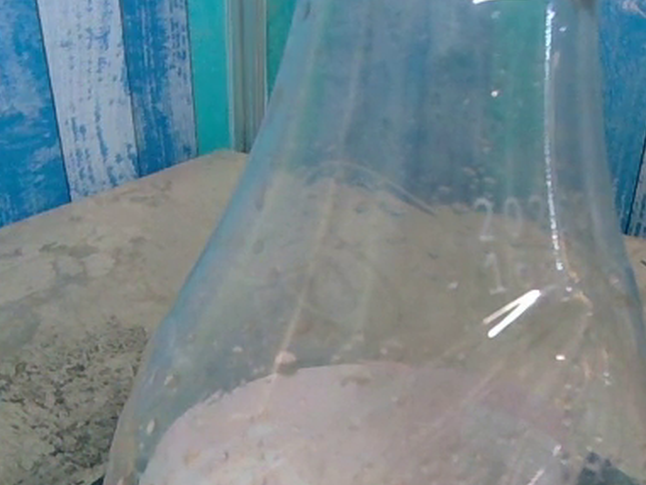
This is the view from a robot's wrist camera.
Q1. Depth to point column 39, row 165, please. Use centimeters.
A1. Approximately 64 cm.

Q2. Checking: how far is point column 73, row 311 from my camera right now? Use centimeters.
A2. Approximately 46 cm.

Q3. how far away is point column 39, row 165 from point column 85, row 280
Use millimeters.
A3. Approximately 188 mm.

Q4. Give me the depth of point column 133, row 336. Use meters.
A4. Approximately 0.44 m.

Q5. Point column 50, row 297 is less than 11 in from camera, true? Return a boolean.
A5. False

